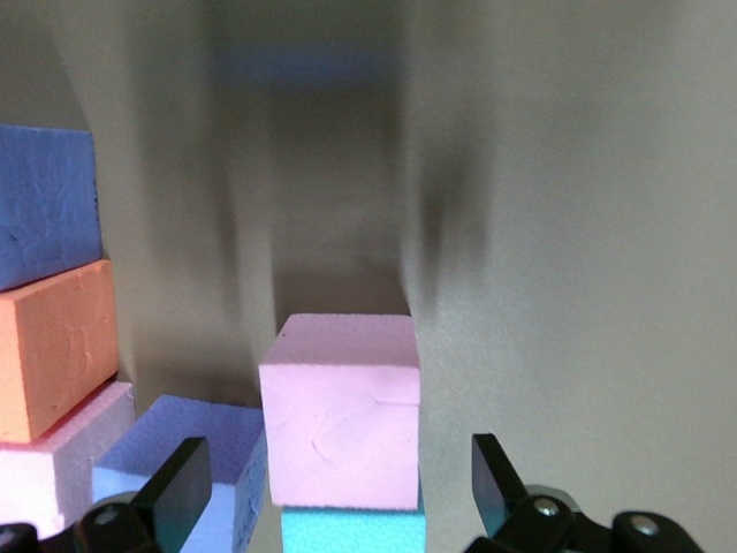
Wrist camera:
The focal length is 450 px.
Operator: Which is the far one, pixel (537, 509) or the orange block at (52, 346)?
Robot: orange block at (52, 346)
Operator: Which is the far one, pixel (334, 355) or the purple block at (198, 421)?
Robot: purple block at (198, 421)
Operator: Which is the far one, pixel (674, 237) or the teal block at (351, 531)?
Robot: pixel (674, 237)
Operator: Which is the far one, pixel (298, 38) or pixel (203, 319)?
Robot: pixel (203, 319)
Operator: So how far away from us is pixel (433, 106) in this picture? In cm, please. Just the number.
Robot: 19.5
